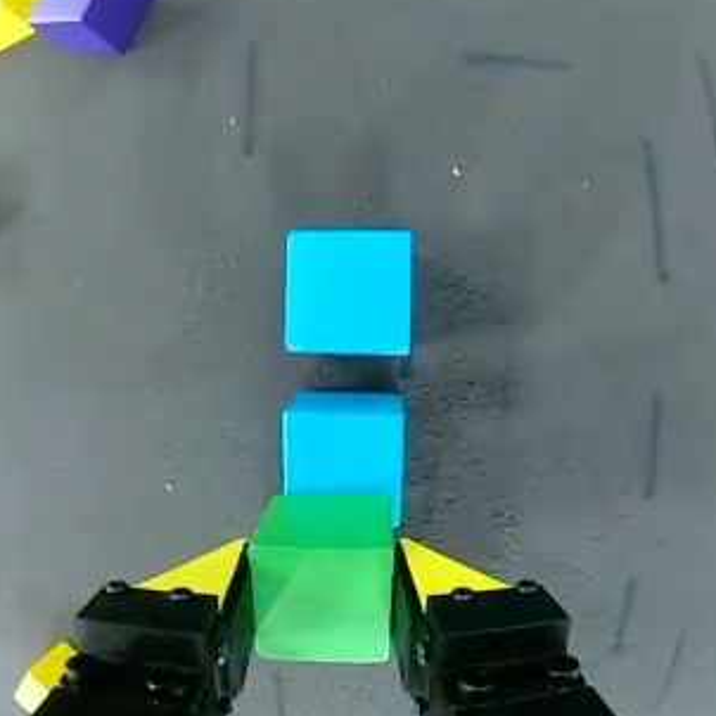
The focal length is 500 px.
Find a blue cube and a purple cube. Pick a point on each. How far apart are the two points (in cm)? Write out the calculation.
Blue cube: at (349, 276), depth ~ 11.8 cm
Purple cube: at (96, 1), depth ~ 12.0 cm
Offset across the image ~ 13.2 cm
Depth offset = 12.0 - 11.8 = 0.2 cm
Distance = sqrt(offset across the image**2 + depth offset**2) = sqrt(13.2**2 + 0.2**2) = 13.2 cm
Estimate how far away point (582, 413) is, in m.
0.141
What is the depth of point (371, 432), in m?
0.120
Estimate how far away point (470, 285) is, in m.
0.142
